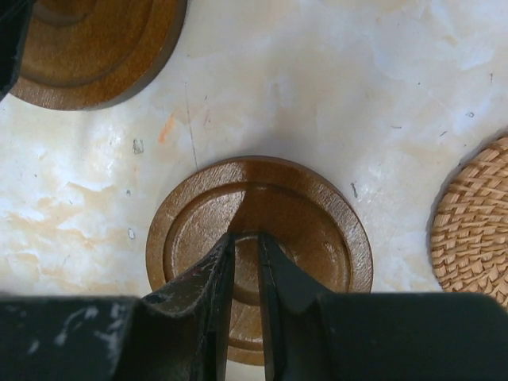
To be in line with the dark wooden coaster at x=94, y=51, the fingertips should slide 6.3 cm left.
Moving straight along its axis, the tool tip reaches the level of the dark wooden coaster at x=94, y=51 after 4.8 cm.
